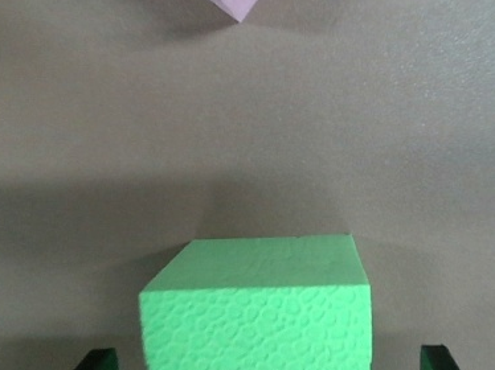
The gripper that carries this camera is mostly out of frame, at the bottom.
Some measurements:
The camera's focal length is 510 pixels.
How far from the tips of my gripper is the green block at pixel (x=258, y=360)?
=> 3 cm from the fingertips.
